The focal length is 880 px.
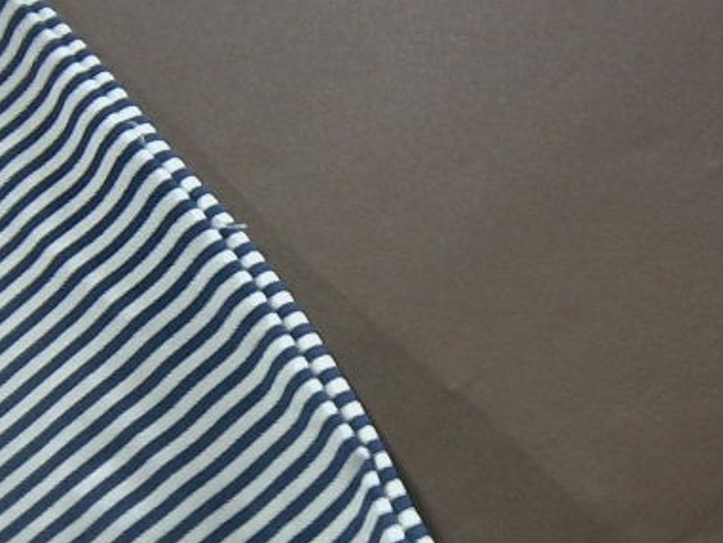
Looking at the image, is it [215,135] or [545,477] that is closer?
[545,477]

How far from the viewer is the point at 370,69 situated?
8.24 inches

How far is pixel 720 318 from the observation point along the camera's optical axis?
6.98 inches

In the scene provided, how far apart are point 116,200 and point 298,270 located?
45mm

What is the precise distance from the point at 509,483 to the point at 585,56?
0.096 meters

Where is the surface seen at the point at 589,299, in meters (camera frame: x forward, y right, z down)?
(0.185, 0.049, 0.006)

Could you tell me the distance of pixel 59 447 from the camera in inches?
8.12

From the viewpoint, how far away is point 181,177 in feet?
0.665

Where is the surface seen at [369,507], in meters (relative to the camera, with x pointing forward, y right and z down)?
(0.177, 0.002, 0.048)

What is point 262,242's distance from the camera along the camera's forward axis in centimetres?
20.9

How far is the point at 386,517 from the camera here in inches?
6.87

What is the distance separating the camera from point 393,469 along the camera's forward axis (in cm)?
17.9

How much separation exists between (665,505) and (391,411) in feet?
0.201

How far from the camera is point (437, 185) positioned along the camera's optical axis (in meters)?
0.200

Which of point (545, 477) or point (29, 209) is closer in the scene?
point (545, 477)

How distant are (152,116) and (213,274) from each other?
0.050 m

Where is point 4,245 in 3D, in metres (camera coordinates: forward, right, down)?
(0.220, -0.085, -0.006)

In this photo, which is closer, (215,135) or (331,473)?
(331,473)

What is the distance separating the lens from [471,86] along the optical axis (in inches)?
7.95

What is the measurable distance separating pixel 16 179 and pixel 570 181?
133mm

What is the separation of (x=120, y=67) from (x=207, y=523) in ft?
0.377
